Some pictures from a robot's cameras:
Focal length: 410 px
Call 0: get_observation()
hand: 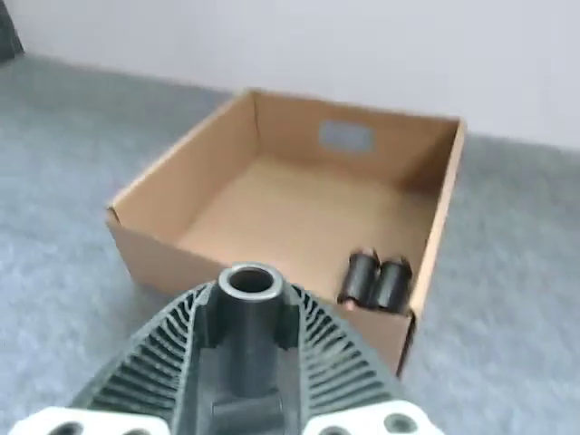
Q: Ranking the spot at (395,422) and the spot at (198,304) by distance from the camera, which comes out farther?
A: spot at (198,304)
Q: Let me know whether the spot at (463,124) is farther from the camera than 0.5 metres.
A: no
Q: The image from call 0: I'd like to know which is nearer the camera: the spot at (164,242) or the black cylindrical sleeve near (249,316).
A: black cylindrical sleeve near (249,316)
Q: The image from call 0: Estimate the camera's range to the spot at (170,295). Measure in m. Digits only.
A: 0.277
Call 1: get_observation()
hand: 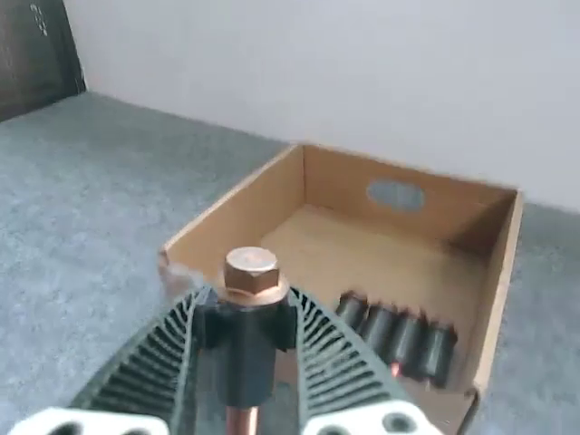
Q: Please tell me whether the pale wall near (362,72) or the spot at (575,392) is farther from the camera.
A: pale wall near (362,72)
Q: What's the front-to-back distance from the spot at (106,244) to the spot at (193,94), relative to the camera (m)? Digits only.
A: 0.204
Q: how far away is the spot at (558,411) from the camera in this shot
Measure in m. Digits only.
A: 0.230
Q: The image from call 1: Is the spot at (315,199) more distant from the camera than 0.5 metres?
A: no
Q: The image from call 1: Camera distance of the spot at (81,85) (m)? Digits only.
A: 0.678
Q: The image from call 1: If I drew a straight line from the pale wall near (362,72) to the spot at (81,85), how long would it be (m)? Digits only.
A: 0.485
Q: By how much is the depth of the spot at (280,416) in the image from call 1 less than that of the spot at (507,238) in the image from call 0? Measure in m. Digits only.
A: 0.075
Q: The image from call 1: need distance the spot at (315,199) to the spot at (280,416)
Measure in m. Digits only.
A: 0.209
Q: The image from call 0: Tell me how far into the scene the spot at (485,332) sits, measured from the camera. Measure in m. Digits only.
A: 0.247
